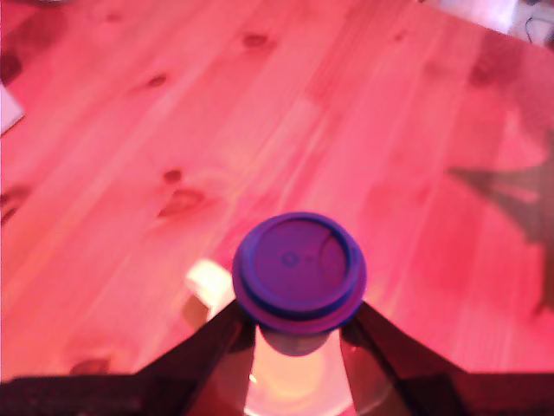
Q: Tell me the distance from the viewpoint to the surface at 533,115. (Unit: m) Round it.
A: 0.38 metres
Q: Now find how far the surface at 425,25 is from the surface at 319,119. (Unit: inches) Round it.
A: 7 inches
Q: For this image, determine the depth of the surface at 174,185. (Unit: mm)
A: 311 millimetres
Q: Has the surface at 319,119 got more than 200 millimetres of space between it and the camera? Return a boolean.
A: True
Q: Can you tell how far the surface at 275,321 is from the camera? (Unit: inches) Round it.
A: 4 inches
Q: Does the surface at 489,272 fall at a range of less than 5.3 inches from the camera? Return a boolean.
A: False
